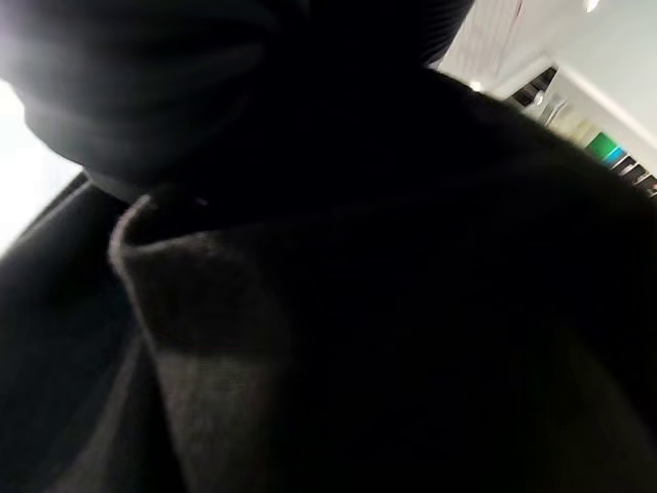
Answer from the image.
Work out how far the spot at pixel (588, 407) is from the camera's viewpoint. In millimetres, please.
72 mm
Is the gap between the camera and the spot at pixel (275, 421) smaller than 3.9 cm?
nope
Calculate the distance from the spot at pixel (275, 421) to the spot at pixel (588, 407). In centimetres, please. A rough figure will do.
7 cm
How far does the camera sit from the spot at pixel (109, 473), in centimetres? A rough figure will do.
6 cm
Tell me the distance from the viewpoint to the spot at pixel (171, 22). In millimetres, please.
58 mm
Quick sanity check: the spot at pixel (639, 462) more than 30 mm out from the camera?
yep
